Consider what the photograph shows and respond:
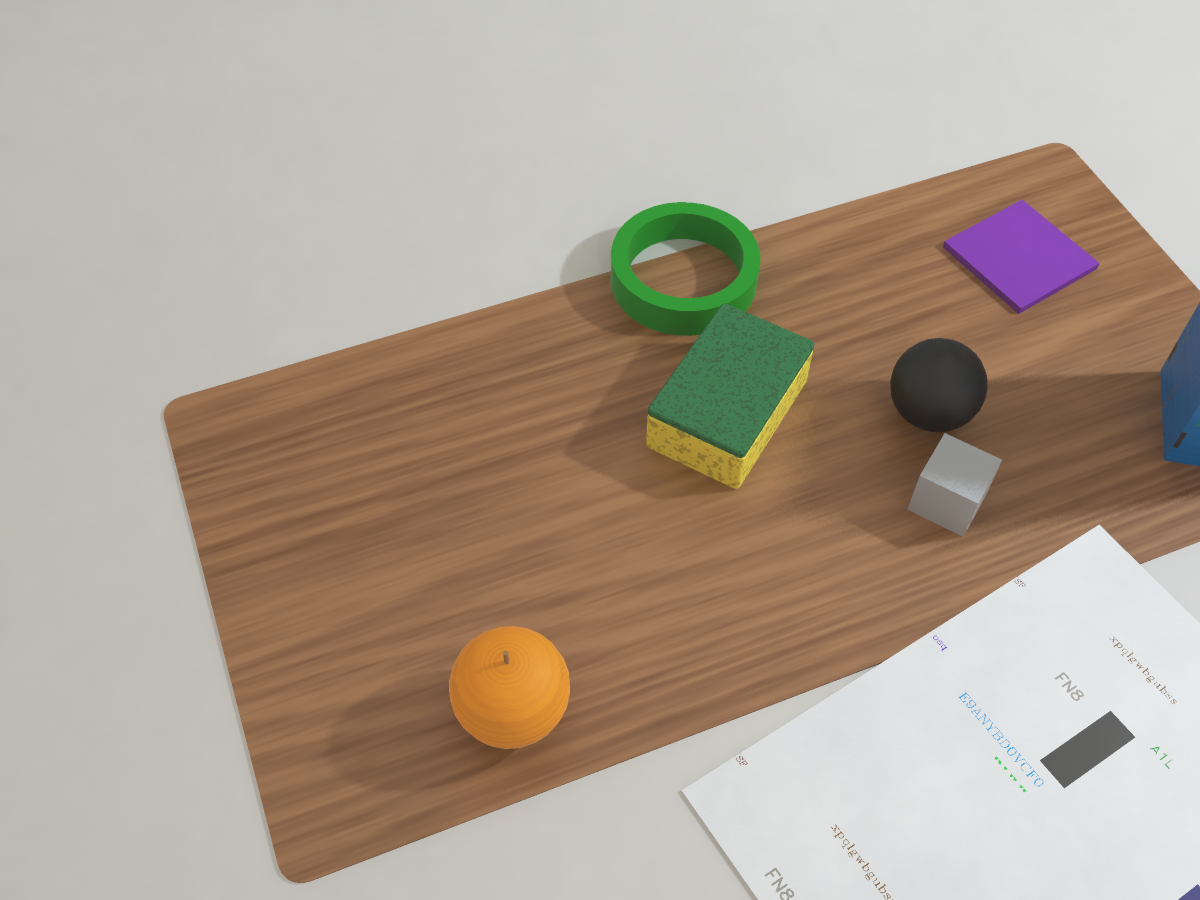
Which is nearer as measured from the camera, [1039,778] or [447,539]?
[1039,778]

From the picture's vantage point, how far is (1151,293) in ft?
2.812

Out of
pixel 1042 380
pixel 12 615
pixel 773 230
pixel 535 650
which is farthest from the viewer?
pixel 773 230

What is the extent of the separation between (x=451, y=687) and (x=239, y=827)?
0.128 meters

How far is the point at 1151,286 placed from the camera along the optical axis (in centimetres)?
86.1

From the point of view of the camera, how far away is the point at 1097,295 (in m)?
0.856

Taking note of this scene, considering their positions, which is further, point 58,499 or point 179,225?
point 179,225

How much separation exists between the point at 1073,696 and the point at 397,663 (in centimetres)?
36.4

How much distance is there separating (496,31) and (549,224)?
218 millimetres

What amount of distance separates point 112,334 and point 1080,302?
634 mm

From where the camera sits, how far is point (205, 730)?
67.7 cm

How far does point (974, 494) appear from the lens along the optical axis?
0.721 m

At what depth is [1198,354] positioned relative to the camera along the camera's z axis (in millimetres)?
750

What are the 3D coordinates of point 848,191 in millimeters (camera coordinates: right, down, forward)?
(176, -183, 914)

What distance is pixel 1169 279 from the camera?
865mm

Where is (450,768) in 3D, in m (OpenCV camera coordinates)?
(-0.077, 0.164, 0.664)

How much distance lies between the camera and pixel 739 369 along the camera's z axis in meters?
0.768

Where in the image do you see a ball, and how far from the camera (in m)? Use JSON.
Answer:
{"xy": [938, 385], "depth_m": 0.748}
